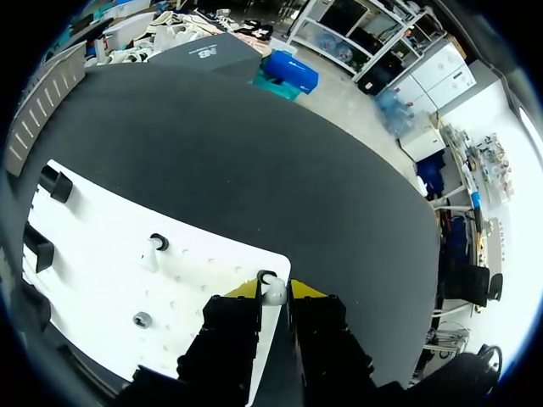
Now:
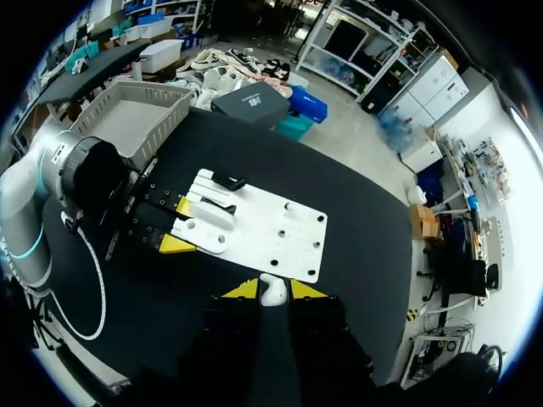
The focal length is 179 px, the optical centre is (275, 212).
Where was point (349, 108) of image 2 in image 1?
[344, 87]
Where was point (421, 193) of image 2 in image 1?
[422, 184]
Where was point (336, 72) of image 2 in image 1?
[331, 48]
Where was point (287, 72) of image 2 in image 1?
[268, 32]
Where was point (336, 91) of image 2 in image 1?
[330, 69]
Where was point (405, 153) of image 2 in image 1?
[405, 138]
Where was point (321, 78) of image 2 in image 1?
[315, 53]
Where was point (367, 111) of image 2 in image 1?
[365, 91]
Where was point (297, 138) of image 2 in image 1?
hidden
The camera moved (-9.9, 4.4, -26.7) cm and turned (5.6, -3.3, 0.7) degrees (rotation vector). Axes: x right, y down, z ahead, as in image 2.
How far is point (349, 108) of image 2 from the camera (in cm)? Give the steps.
Match in image 1: (344, 87)
Lens distortion: too large to triangulate
Depth ≈ 218.9 cm
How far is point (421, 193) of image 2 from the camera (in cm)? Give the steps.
Match in image 1: (422, 184)
Lens distortion: too large to triangulate
Depth ≈ 175.1 cm
